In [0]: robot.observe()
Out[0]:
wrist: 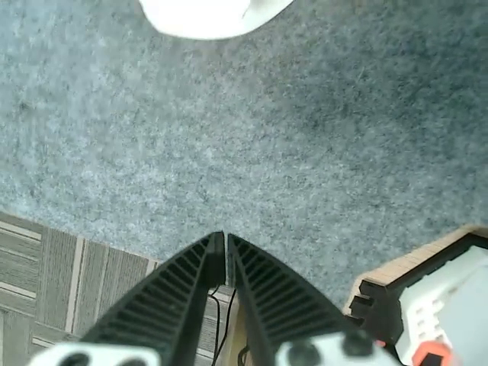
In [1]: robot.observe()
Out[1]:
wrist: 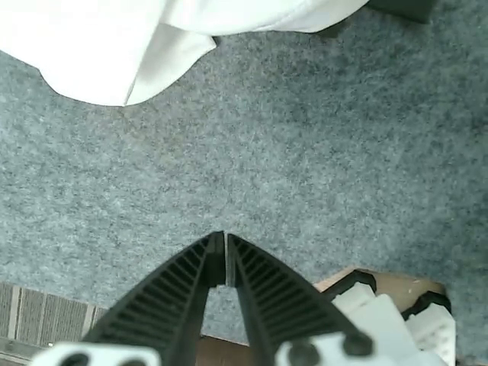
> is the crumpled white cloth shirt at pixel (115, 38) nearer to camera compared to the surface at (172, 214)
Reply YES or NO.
YES.
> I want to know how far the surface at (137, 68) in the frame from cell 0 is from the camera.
194 millimetres.
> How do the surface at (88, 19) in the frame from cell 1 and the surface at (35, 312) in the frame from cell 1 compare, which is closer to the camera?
The surface at (88, 19) in the frame from cell 1.
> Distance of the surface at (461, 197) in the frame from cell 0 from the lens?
192 millimetres.
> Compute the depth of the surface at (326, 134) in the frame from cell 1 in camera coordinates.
195 millimetres.
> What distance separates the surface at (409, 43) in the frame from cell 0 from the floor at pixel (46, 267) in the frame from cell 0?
1301 millimetres.
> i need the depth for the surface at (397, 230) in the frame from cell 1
215 millimetres.
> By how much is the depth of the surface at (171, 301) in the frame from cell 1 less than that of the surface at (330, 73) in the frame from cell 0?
87 millimetres.
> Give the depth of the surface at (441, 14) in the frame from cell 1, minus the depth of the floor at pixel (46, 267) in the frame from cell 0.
-1001 millimetres.
